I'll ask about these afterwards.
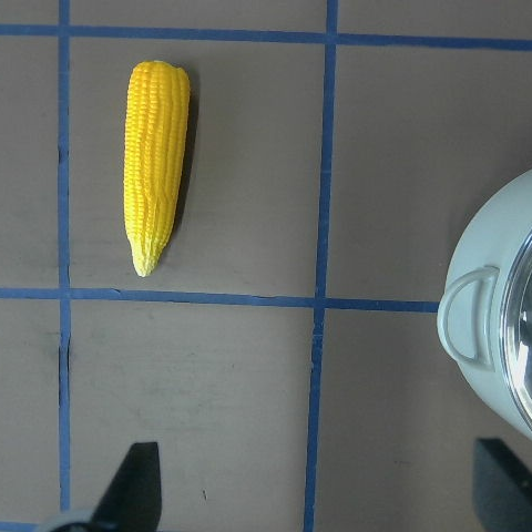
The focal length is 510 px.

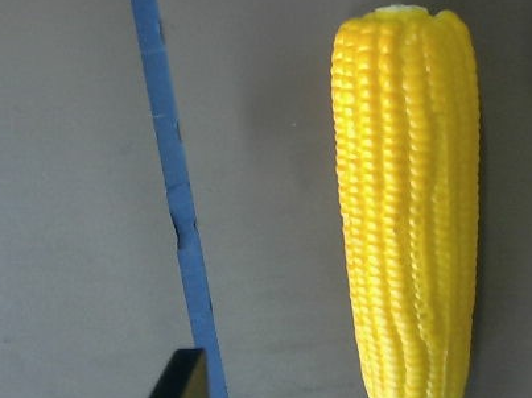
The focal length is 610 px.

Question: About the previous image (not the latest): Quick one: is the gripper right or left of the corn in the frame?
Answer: Right.

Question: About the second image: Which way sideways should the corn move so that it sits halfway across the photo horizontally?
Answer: Left.

